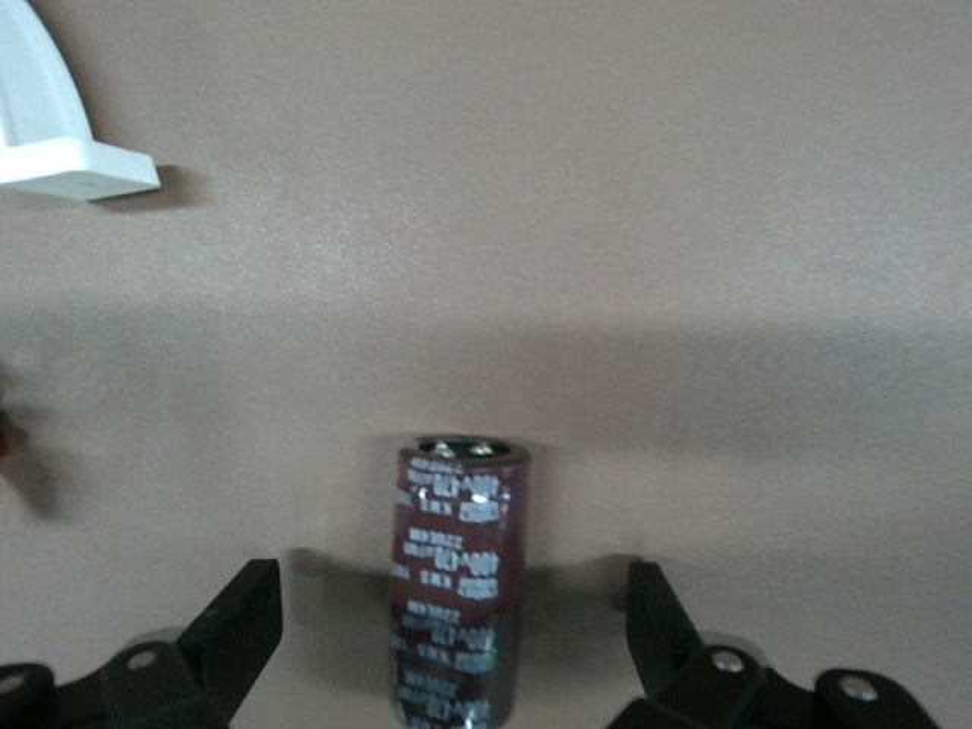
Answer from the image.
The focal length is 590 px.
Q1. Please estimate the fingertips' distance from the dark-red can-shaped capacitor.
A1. 4.8 cm.

